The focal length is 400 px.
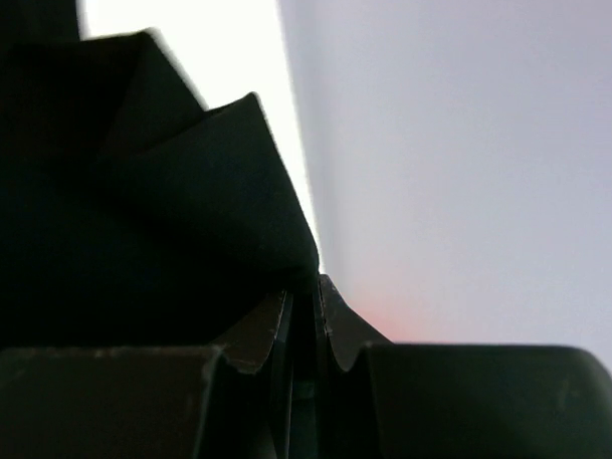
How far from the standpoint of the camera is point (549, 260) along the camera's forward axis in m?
0.369

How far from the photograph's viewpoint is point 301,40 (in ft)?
1.037

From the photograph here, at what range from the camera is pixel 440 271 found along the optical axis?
17.60 inches

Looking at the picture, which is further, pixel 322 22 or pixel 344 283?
pixel 344 283

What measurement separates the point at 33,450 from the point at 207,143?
104mm

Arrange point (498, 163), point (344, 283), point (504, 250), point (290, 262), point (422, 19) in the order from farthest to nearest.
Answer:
point (344, 283)
point (504, 250)
point (498, 163)
point (422, 19)
point (290, 262)

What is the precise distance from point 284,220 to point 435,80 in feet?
0.756

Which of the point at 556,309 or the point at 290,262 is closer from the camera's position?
the point at 290,262

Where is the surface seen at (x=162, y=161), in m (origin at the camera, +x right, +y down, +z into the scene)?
(-0.043, -0.020, 0.117)

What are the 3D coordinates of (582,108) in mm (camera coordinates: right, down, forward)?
(190, -83, 270)

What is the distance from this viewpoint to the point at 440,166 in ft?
1.158

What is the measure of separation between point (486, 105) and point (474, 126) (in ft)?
0.062

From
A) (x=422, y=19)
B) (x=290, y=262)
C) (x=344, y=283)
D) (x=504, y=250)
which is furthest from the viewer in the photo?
(x=344, y=283)

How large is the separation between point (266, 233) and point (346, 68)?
247mm

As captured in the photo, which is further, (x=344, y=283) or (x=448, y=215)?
(x=344, y=283)

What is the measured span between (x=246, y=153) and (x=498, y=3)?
0.223m

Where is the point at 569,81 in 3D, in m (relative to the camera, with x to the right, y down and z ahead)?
(0.176, -0.099, 0.263)

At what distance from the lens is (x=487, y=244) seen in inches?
15.33

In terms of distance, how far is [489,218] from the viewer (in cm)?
36.8

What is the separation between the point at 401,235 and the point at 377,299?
0.140 metres

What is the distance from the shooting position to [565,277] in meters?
0.375

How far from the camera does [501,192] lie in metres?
0.343

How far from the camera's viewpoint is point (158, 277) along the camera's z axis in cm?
13.0
